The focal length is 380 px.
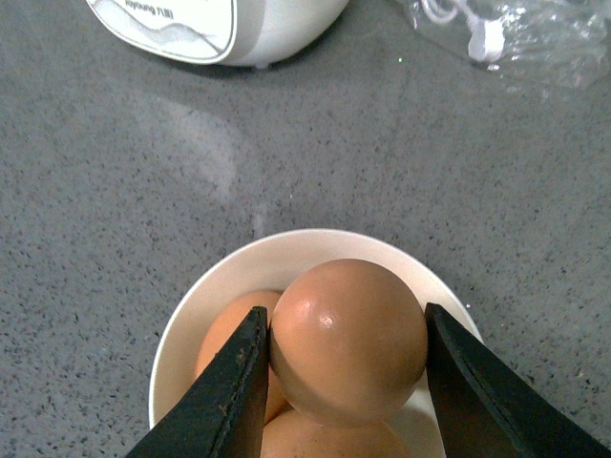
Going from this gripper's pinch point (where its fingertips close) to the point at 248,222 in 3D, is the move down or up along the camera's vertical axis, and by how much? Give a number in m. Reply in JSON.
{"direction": "up", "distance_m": 0.029}

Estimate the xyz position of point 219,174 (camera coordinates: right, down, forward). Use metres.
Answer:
(-0.058, -0.040, 0.254)

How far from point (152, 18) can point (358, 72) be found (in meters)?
0.167

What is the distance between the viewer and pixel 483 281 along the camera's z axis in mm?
206

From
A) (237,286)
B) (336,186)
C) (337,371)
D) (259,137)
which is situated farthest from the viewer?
(259,137)

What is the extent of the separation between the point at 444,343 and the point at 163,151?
0.241m

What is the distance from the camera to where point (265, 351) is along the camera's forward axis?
9.2 centimetres

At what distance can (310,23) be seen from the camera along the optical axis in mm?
298

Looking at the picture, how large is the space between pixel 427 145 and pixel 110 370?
0.786ft

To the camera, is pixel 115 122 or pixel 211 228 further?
pixel 115 122

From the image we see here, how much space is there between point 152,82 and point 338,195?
196mm

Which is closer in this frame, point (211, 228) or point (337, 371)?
point (337, 371)

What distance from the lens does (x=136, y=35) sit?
0.299m

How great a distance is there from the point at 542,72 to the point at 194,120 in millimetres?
291

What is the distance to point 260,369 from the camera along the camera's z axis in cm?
8.5

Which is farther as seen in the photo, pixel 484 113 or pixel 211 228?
pixel 484 113

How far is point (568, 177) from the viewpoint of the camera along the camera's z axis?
0.254 metres

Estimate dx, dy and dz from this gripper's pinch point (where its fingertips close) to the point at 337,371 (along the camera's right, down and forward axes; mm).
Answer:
(-1, 8, -17)

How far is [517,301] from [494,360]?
143 millimetres

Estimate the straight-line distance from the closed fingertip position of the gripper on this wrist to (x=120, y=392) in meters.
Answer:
0.127

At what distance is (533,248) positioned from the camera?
0.719ft

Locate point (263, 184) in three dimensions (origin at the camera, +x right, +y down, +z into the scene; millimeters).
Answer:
(-28, -32, 248)

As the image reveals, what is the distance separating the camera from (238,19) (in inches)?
10.01

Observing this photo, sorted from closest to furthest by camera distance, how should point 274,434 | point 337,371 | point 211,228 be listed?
point 337,371, point 274,434, point 211,228

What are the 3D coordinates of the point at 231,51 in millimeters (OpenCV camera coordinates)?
(-54, -133, 275)

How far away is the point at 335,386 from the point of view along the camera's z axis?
8.4 cm

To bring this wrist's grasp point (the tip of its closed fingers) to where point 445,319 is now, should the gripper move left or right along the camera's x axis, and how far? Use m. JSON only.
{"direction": "right", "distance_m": 0.025}
